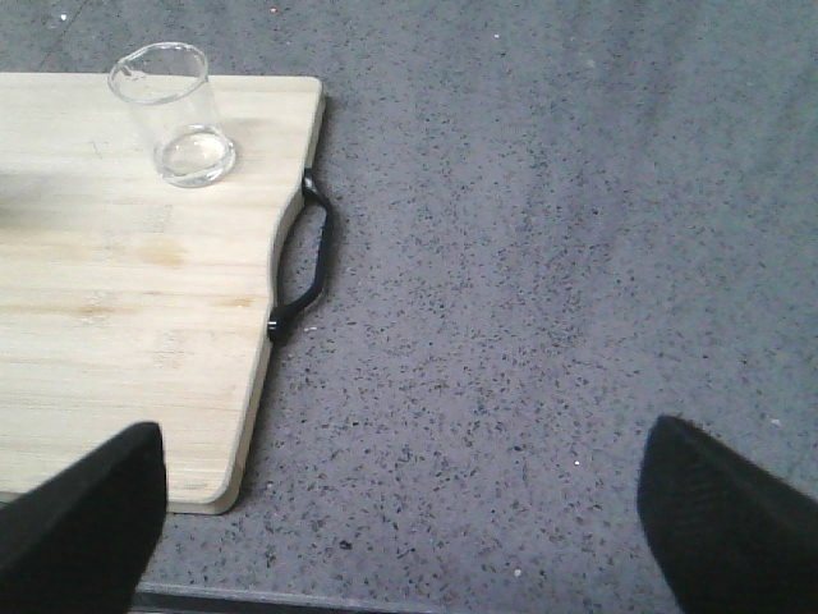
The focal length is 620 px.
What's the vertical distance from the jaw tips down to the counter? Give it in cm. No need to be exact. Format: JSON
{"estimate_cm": 15}
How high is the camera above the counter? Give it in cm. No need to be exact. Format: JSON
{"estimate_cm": 26}
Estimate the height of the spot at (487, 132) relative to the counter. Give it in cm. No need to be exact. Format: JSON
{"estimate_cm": 0}
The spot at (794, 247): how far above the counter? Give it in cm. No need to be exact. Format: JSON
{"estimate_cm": 0}
